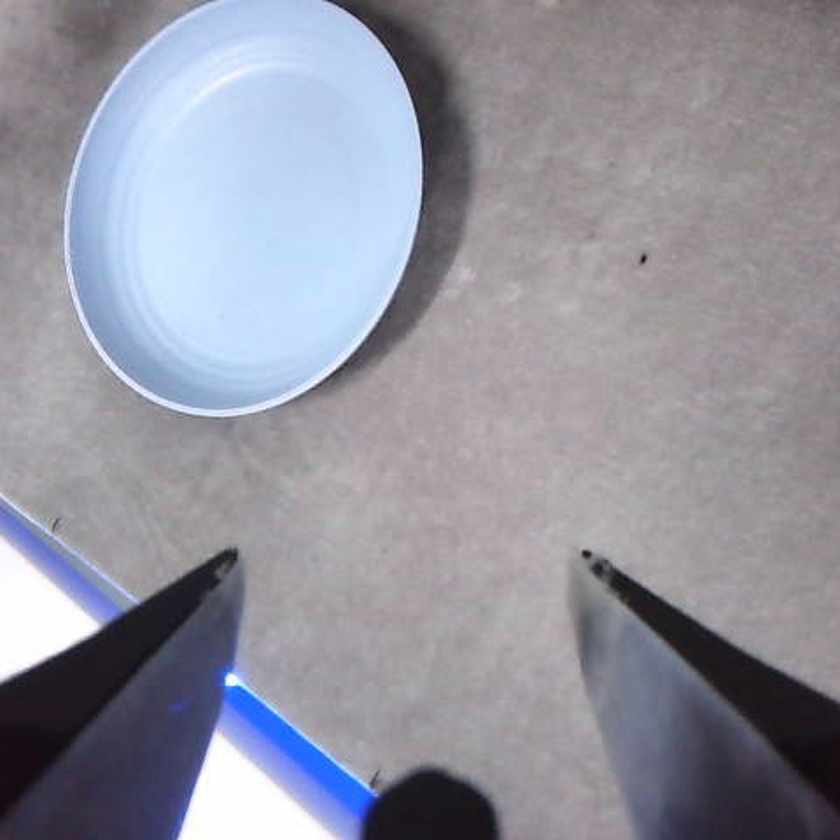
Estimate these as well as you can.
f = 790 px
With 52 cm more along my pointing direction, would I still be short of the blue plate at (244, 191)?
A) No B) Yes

A)

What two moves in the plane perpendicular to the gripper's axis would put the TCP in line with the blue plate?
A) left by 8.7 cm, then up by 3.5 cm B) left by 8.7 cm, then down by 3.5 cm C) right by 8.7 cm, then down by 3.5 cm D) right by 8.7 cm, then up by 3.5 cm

A)

